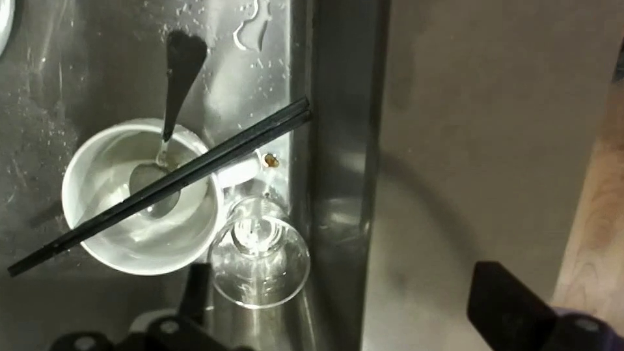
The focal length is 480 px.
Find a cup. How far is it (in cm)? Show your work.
Pixel: (259, 254)
Edges: (233, 302), (287, 216)
Size in the image = √((287 − 233)² + (302 − 216)²) = 102 px
Real size ≈ 8.6 cm
Distance from the camera = focal length × real size / size in the image = 480 × 8.6 / 102 = 40.5 cm
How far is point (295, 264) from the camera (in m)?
0.378
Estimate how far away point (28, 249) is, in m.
0.436
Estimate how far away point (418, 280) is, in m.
0.233
